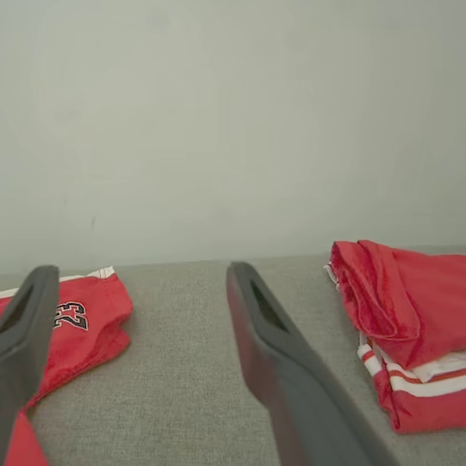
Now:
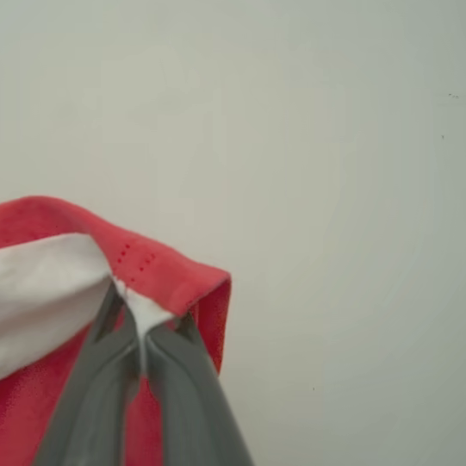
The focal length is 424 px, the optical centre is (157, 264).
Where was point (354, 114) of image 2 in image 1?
out of view
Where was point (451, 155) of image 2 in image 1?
out of view
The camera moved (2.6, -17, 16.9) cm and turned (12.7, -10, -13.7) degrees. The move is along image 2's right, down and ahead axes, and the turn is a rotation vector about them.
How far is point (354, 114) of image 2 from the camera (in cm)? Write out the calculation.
Match in image 1: out of view, so can't triangulate
Depth by eye ≈ 37.3 cm
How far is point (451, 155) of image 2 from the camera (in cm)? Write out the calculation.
Match in image 1: out of view, so can't triangulate
Depth by eye ≈ 34.5 cm
